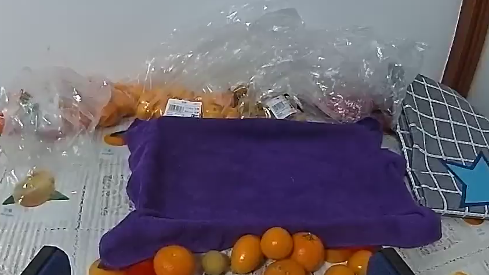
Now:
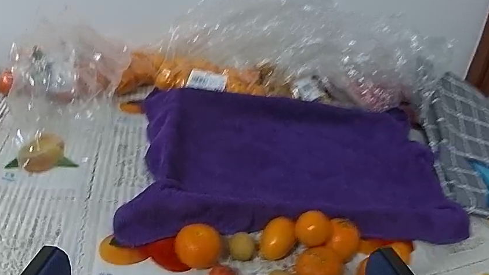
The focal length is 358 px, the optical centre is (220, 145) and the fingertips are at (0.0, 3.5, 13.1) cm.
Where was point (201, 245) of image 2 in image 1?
[175, 265]
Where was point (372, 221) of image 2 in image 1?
[340, 231]
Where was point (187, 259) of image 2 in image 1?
out of view
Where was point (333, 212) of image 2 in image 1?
[298, 227]
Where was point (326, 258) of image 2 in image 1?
[289, 270]
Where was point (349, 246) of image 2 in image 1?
[314, 256]
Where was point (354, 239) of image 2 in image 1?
[319, 250]
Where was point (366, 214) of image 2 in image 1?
[335, 226]
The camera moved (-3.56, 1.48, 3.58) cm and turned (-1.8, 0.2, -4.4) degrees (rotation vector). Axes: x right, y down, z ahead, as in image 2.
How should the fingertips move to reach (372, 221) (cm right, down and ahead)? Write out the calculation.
In image 1: (340, 231)
Lens distortion: too large to triangulate
Estimated depth ≈ 33.8 cm
Right of the camera ≈ 15.6 cm
Down from the camera ≈ 7.7 cm
Offset = (right, down, depth) - fingertips = (15.6, 7.7, 33.8) - (0.0, 3.5, 13.1) = (15.6, 4.2, 20.7) cm
Would closing now pinch that exact spot? no
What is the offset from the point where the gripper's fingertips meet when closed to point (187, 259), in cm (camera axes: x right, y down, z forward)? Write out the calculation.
In image 1: out of view, so can't triangulate
Estimated depth ≈ 28.8 cm
Right of the camera ≈ -2.8 cm
Down from the camera ≈ 9.5 cm
Offset = (right, down, depth) - fingertips = (-2.8, 9.5, 28.8) - (0.0, 3.5, 13.1) = (-2.8, 6.0, 15.7) cm
Would closing now pinch that exact spot? no
